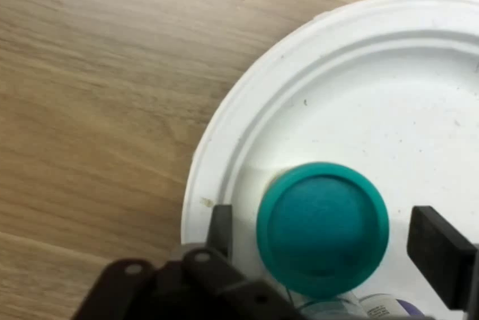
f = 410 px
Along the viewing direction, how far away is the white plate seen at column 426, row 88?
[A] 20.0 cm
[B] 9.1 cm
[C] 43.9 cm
A
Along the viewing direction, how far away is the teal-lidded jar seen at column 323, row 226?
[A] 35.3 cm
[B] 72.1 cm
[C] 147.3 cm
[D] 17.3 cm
D
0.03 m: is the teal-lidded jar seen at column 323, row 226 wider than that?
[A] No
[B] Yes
B
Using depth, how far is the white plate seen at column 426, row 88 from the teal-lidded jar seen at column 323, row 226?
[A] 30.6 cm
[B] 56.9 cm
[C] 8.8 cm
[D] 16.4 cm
C
